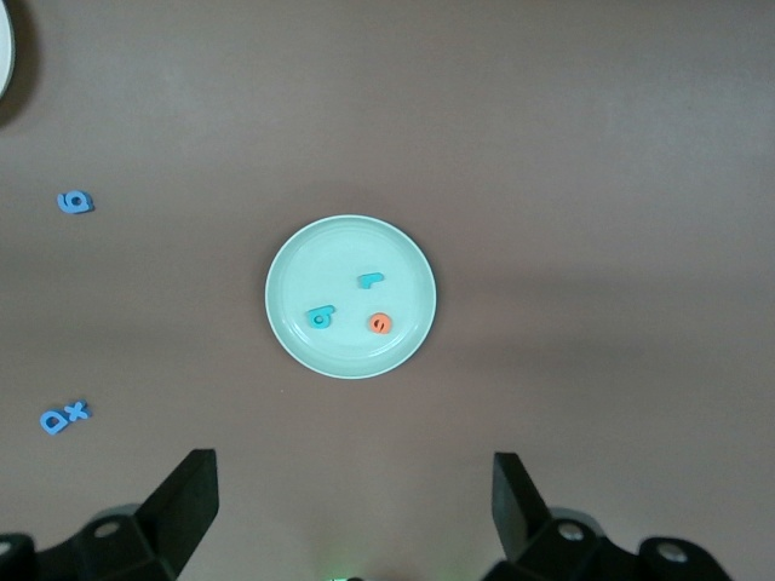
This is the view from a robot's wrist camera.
For the fingertips to be even with the blue plate at 351,287, the arm must advance 41 cm.
The alignment correction needed for the blue plate at 351,287 in the end effector's frame is 3 cm left and 2 cm up.
